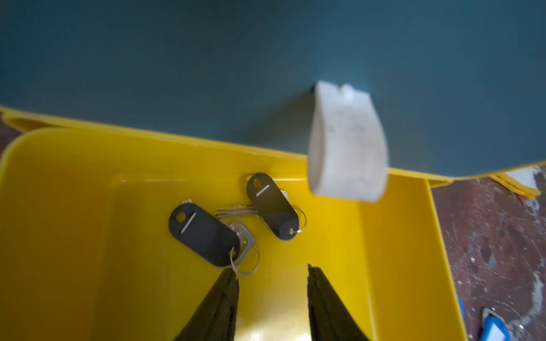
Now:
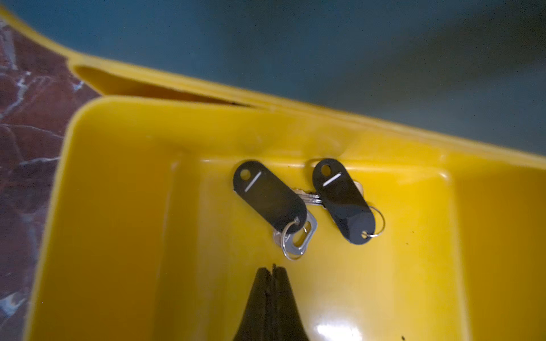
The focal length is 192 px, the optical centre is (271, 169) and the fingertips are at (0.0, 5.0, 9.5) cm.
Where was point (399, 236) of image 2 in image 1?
[318, 229]
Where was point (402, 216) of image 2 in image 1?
[320, 213]
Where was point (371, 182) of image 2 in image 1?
[295, 189]
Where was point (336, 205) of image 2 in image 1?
[268, 213]
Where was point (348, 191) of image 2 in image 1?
[276, 200]
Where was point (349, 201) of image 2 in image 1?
[278, 210]
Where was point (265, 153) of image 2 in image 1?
[201, 172]
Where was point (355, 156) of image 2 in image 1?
[281, 169]
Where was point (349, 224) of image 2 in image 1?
[279, 227]
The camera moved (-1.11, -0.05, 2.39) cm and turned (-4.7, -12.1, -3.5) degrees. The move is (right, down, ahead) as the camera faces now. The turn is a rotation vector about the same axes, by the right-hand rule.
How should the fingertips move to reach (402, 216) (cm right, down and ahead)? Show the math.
Match in image 1: (320, 213)
Lens distortion: small
With the camera's turn undone = (320, 213) rotated by (4.7, 12.1, 3.5) degrees = (363, 204)
Parallax in x = 363 - 402 = -39 px
Pixels from centre = 363 - 271 = 92 px
Depth = (focal length * move right - pixels from centre * move ahead) / parallax = (192 * (-1.11) - 92 * 2.39) / (-39) = (-213.12 - 219.88) / (-39) = -433 / (-39) = 11.1 cm
Right of the camera ≈ 7.6 cm
Down from the camera ≈ 2.5 cm
From the fingertips = (right, down, depth) - fingertips = (7.6, 2.5, 11.1) - (0.0, 5.0, 9.5) = (7.6, -2.5, 1.6) cm
Would closing now pinch that exact spot? no
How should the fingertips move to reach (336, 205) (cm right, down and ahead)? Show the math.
Match in image 1: (268, 213)
Lens distortion: small
With the camera's turn undone = (268, 213) rotated by (4.7, 12.1, 3.5) degrees = (307, 198)
Parallax in x = 307 - 336 = -29 px
Pixels from centre = 307 - 271 = 36 px
Depth = (focal length * move right - pixels from centre * move ahead) / parallax = (192 * (-1.11) - 36 * 2.39) / (-29) = (-213.12 - 86.04) / (-29) = -299.16 / (-29) = 10.3 cm
Right of the camera = (x - centre x) * depth / focal length = (336 - 271) * 10.3 / 192 = 3.5 cm
Down from the camera = (y - centre y) * depth / focal length = (205 - 169) * 10.3 / 192 = 1.9 cm
From the fingertips = (right, down, depth) - fingertips = (3.5, 1.9, 10.3) - (0.0, 5.0, 9.5) = (3.5, -3.1, 0.8) cm
Would closing now pinch that exact spot? no
